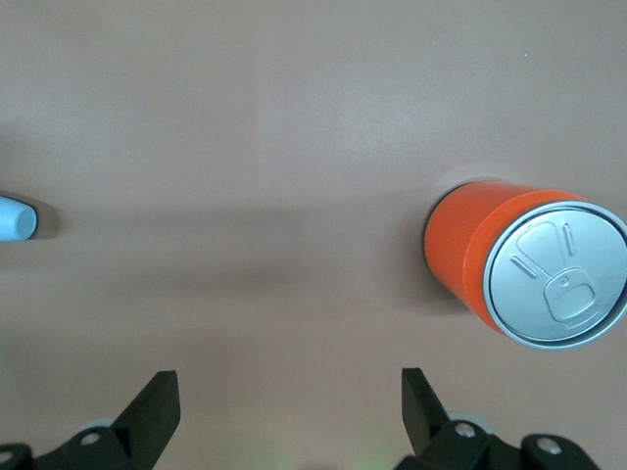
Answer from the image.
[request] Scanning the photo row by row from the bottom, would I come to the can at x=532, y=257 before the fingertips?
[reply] no
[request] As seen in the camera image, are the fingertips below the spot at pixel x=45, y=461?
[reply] no
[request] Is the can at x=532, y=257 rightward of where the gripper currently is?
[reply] yes
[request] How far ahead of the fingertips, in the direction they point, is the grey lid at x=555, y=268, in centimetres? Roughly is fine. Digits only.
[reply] 23
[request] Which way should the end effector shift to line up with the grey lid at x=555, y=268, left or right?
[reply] right
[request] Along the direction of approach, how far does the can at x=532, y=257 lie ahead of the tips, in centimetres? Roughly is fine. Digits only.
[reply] 23
